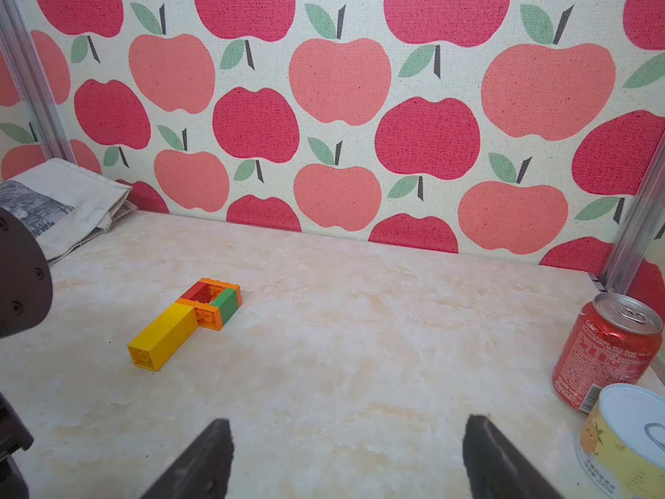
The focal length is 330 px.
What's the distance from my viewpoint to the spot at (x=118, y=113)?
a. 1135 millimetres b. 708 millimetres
b.
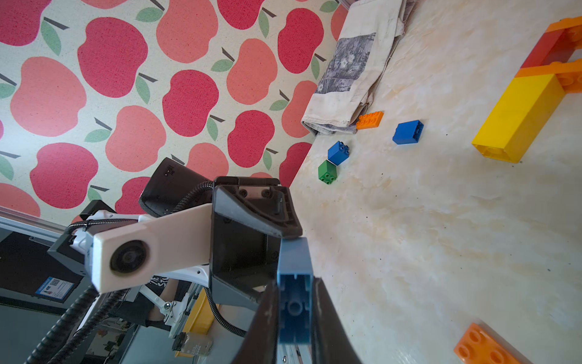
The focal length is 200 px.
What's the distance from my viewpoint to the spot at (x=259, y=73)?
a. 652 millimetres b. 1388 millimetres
a.
